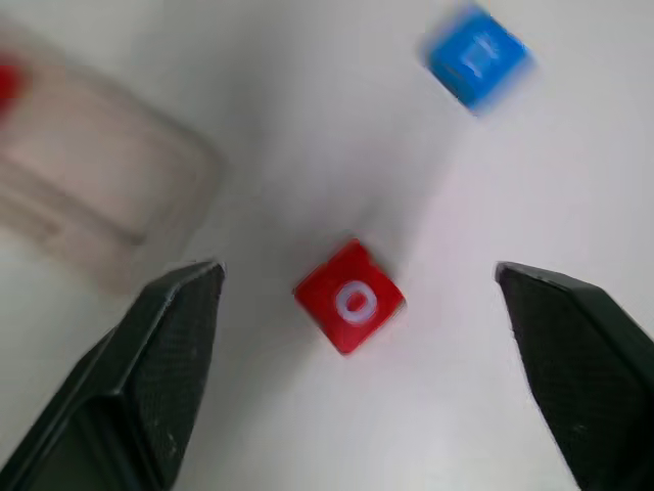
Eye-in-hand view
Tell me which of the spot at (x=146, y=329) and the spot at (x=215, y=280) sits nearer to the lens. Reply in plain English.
It's the spot at (x=146, y=329).
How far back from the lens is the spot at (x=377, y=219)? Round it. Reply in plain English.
Looks like 20 cm.
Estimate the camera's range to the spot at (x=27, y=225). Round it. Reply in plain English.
Approximately 18 cm.
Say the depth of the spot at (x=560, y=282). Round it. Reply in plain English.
8 cm or so.
